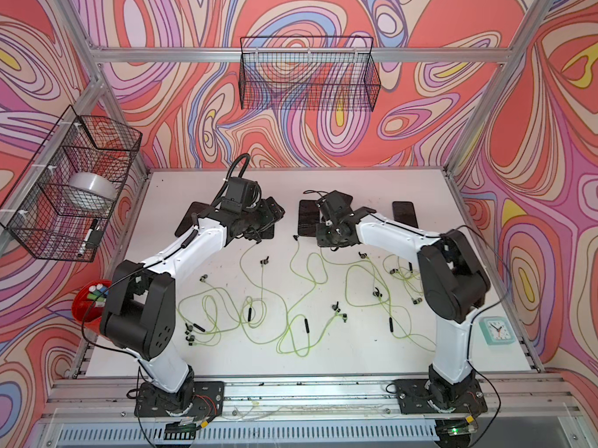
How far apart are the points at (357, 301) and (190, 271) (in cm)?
53.9
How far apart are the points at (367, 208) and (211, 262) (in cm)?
51.1
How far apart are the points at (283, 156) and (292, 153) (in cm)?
3.6
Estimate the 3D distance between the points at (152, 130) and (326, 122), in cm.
61.1
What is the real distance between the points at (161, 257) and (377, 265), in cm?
67.9
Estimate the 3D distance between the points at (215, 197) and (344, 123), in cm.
60.2
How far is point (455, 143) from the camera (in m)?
1.19
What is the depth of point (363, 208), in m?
0.74
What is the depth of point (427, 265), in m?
0.53
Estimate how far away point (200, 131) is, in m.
1.14
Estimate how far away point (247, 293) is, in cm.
91.9
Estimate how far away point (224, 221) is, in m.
0.63
